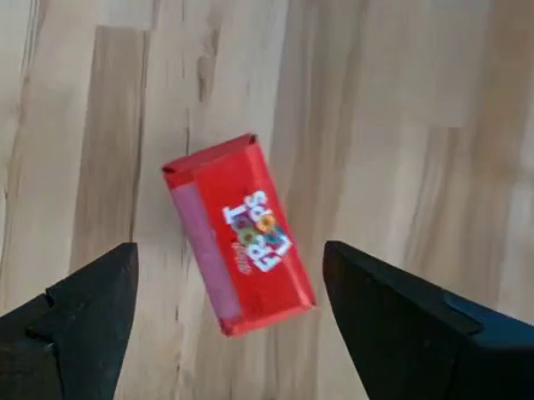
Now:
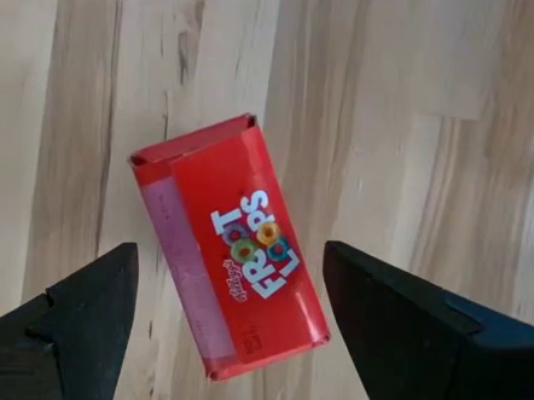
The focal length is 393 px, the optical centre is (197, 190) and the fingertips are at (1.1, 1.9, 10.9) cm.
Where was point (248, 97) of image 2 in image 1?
[258, 112]
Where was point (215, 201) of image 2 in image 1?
[226, 199]
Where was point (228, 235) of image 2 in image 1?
[236, 224]
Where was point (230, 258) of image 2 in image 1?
[237, 241]
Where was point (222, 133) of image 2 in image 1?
[231, 148]
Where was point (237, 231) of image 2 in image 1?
[243, 221]
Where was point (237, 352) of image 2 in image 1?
[244, 312]
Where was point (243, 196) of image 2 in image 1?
[247, 195]
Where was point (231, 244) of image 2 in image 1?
[238, 231]
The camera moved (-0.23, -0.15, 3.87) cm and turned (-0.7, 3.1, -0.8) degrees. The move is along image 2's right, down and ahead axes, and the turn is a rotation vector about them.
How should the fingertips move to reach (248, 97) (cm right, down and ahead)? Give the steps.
In image 1: (258, 112)
Lens distortion: small
With the camera's turn undone = (258, 112) rotated by (0.7, -3.1, 0.8) degrees = (238, 108)
Parallax in y = 108 - 97 = 11 px
Pixels from centre = 108 - 190 = -82 px
Depth = (focal length · move down - pixels from centre · move ahead) / parallax = (393 · (-0.15) - (-82) · 3.87) / 11 = (-58.95 - (-317.34)) / 11 = 258.39 / 11 = 23.5 cm
Right of the camera = (x - centre x) · depth / focal length = (248 - 197) · 23.5 / 393 = 3.0 cm
Down from the camera = (y - centre y) · depth / focal length = (97 - 190) · 23.5 / 393 = -5.6 cm
From the fingertips = (right, down, depth) - fingertips = (3.0, -5.6, 23.5) - (1.1, 1.9, 10.9) = (1.9, -7.5, 12.6) cm
Would closing now pinch that exact spot? no
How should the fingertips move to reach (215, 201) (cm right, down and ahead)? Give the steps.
In image 1: (226, 199)
Lens distortion: small, but the point shifts too little to triangulate reliably
Depth ≈ 11.1 cm
Right of the camera = (x - centre x) · depth / focal length = (215 - 197) · 11.1 / 393 = 0.5 cm
Down from the camera = (y - centre y) · depth / focal length = (201 - 190) · 11.1 / 393 = 0.3 cm
From the fingertips = (right, down, depth) - fingertips = (0.5, 0.3, 11.1) - (1.1, 1.9, 10.9) = (-0.6, -1.6, 0.2) cm
Would closing now pinch that exact spot? maybe
